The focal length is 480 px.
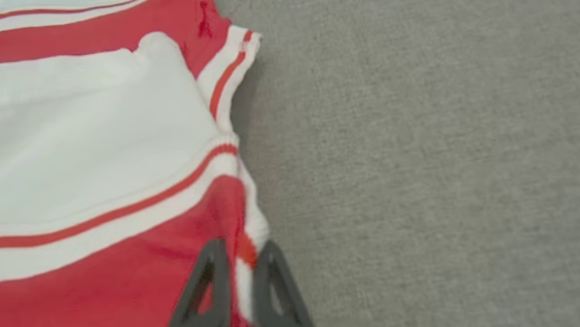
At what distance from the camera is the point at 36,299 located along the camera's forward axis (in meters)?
0.15

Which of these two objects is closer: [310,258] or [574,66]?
[310,258]

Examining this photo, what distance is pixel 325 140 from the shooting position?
0.616 ft

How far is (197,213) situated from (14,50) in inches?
6.46

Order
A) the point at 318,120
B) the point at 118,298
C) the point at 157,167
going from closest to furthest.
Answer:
the point at 118,298 → the point at 157,167 → the point at 318,120

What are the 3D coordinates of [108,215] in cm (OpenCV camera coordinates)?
(-6.4, 1.8, 15.9)

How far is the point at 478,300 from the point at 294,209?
0.220 ft

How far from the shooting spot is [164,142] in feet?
0.57

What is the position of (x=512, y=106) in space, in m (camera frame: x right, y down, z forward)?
(0.083, -0.021, 0.188)

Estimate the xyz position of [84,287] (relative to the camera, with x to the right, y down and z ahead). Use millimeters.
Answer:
(-70, 42, 149)

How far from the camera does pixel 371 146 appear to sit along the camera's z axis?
0.18 metres

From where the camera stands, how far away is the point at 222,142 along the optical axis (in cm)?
16.3

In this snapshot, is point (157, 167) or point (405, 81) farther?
point (405, 81)

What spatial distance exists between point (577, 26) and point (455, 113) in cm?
7.0

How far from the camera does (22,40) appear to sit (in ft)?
0.81

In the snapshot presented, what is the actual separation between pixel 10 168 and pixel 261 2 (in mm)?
144

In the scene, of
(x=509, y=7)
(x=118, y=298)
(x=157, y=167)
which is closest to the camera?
(x=118, y=298)

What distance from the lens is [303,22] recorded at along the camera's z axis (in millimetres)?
232

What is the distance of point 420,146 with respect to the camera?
0.18 metres

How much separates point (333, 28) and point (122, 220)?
13.1 cm

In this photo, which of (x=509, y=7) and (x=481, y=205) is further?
(x=509, y=7)

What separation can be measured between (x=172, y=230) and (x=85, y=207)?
0.04m

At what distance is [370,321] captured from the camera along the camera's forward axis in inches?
5.70
